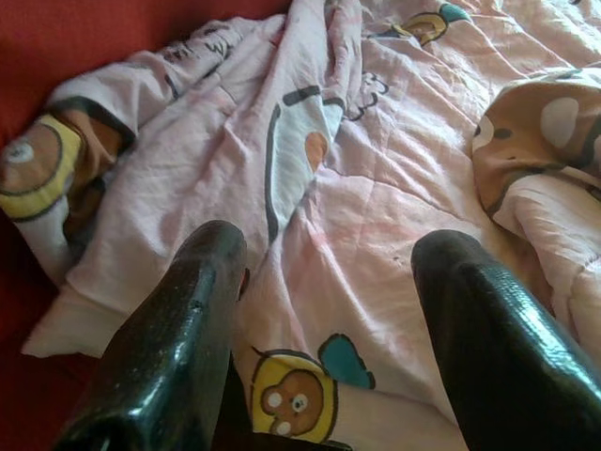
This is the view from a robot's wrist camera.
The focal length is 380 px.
<question>Give the 3D distance separating the point at 578,256 and the point at 93,334.</question>
<answer>12.3 inches</answer>
<question>Relative to the camera, is the point at 516,198 farther off than the point at 111,248? Yes or no?</question>
<answer>yes</answer>
<question>From the camera's point of view, is the point at 399,247 more than 20 inches away? Yes or no?</question>
<answer>no</answer>
<question>I'd like the distance from the camera to the point at 128,54.</question>
<answer>11.0 inches</answer>
<question>How far is the point at 375,415 from me, looking through this camera?</question>
<answer>11.1 inches</answer>
<question>How far is the point at 578,256 from where the picture was taken?</question>
<answer>9.4 inches</answer>
